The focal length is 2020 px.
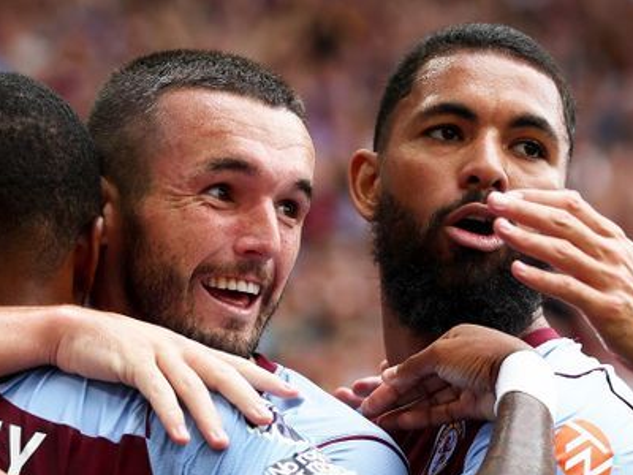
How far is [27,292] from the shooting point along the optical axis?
3.85 m

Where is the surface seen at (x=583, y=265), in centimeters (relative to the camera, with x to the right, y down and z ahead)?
(53, 5, 398)

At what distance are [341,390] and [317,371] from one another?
9127 mm

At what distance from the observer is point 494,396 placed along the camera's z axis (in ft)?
13.0

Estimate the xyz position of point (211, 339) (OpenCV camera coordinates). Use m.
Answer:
(-0.22, 0.22, 4.31)

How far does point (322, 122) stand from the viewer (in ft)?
61.9

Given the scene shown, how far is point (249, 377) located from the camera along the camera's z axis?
372 cm

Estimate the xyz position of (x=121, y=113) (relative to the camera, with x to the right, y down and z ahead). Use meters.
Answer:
(-0.43, -0.28, 4.51)

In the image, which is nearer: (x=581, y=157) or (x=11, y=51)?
(x=11, y=51)

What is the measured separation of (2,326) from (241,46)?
1585cm

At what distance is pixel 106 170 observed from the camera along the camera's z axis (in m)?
4.47

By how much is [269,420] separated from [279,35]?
16541mm

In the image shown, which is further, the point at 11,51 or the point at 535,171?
the point at 11,51

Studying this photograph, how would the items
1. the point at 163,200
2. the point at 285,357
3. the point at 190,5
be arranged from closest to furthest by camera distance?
the point at 163,200
the point at 285,357
the point at 190,5

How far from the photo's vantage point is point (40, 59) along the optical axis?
17.1m

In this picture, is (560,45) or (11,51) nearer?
(11,51)

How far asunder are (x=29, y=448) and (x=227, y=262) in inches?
31.8

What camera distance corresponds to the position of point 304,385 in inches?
155

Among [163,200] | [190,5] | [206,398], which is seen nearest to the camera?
[206,398]

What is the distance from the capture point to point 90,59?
1739cm

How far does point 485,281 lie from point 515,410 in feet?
2.68

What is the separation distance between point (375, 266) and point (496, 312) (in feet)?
1.67

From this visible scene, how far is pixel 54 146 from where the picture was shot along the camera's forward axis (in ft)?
12.6
